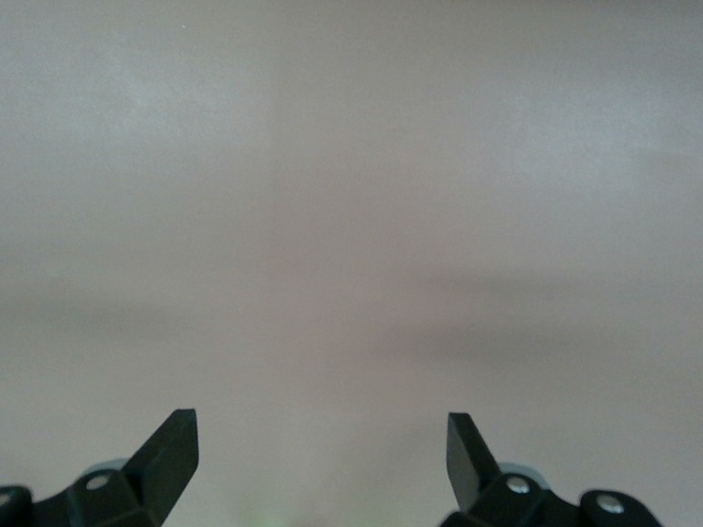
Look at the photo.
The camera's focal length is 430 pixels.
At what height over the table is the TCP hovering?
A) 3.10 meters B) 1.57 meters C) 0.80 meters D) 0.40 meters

D

